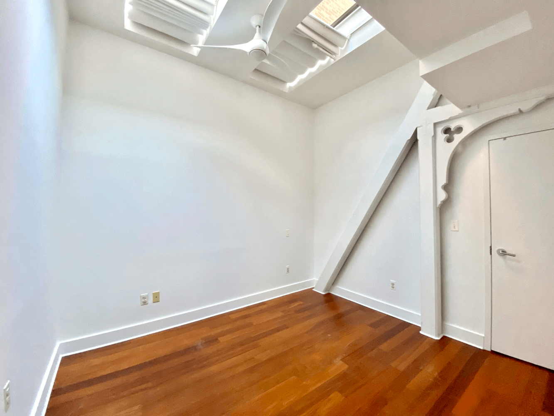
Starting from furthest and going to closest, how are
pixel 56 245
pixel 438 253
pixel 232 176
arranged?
pixel 232 176
pixel 438 253
pixel 56 245

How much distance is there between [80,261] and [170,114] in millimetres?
1737

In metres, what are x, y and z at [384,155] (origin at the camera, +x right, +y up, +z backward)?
(1.34, 0.65, -3.02)

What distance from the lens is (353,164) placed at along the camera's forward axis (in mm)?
3531

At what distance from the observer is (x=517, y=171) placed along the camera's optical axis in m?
2.12

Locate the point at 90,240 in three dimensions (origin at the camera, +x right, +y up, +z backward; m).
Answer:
(-1.76, -0.31, -2.27)

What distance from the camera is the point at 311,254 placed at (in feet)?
13.3

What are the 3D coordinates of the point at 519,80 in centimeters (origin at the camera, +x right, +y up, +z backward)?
(185, 97, -184)

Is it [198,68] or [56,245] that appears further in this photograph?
[198,68]

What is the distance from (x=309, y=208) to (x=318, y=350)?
2.24 metres

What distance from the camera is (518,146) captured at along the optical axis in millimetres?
2113

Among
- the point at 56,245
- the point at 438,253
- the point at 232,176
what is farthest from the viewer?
the point at 232,176

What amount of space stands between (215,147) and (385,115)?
7.38ft

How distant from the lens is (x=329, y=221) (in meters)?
3.88

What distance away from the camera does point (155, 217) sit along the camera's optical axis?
2.61m

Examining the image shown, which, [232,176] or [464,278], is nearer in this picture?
[464,278]

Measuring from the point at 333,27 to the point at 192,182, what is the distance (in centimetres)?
236

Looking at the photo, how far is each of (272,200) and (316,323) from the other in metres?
1.74

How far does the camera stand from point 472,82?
6.13ft

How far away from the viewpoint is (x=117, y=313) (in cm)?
240

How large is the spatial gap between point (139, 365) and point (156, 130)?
7.44 ft

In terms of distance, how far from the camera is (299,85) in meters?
3.42

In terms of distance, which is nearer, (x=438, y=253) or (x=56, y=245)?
(x=56, y=245)
